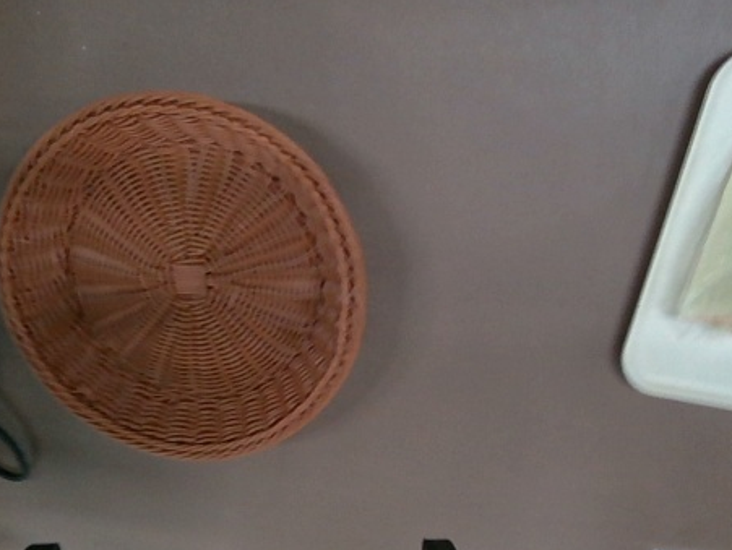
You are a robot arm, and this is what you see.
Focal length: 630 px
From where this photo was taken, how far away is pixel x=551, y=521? 0.568 m
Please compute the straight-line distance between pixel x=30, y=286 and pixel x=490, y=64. 0.399 m
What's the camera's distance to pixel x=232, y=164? 0.486 m
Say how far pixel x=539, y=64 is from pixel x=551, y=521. 0.391 m
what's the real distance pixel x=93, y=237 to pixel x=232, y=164 0.137 m
